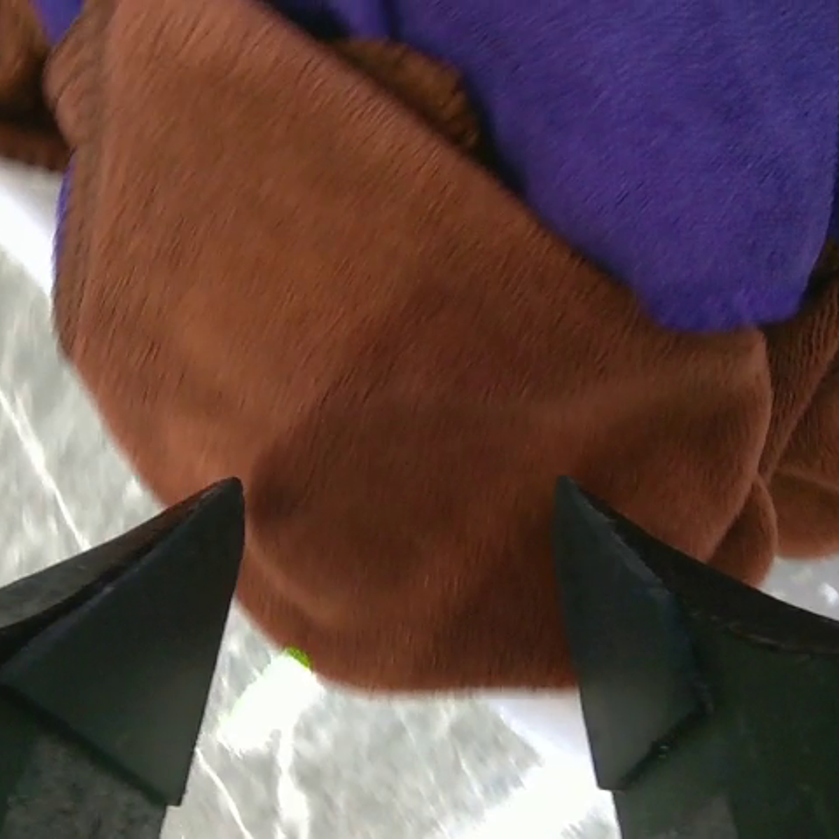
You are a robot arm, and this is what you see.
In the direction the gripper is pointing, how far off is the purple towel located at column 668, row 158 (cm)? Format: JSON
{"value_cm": 1.7}
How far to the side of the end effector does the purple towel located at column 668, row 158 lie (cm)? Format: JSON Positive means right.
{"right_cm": 4.4}
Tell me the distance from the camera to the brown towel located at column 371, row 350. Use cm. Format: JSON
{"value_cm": 13.8}
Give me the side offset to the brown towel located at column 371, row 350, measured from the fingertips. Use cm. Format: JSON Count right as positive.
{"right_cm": -0.4}
